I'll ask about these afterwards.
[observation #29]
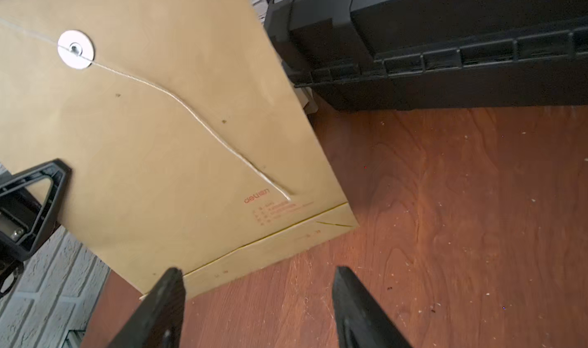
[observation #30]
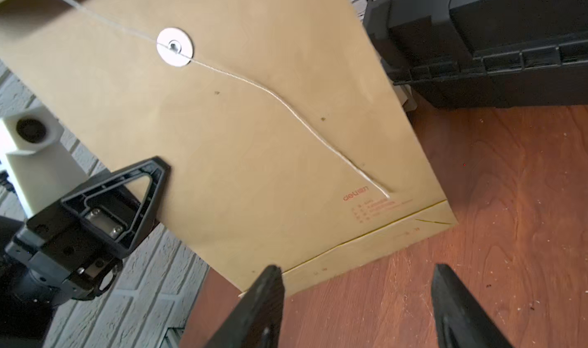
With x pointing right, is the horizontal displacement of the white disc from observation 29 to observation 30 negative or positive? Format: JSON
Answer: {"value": "positive"}
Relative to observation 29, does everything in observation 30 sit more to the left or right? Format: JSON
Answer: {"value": "right"}
